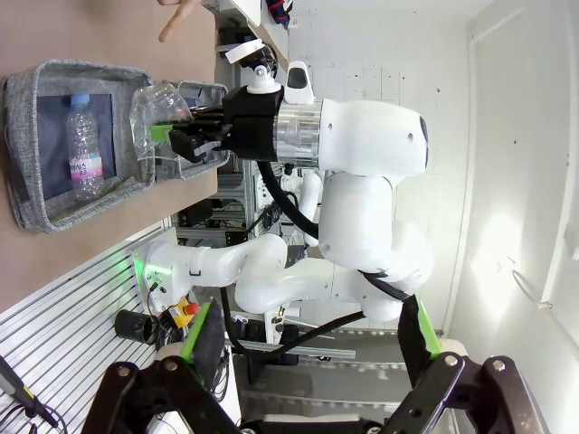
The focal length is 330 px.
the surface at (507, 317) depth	2.3 m
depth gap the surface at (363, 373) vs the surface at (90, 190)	3.0 m
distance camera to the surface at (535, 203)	1.9 m
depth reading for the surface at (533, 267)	1.9 m
